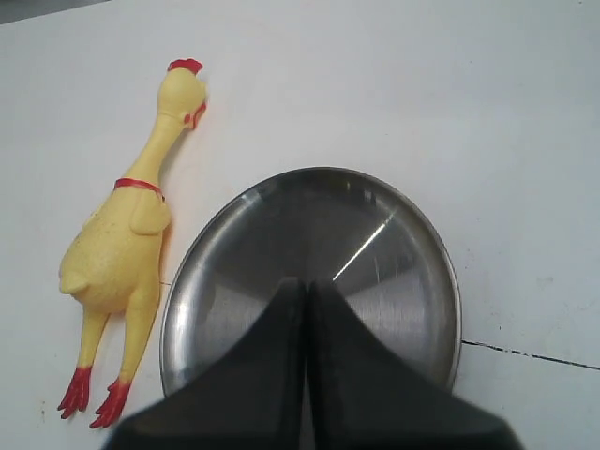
Give the pixel coordinates of the plate. Answer None if you can't see it.

[375, 235]

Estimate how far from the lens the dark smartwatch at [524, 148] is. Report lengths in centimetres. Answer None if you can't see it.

None

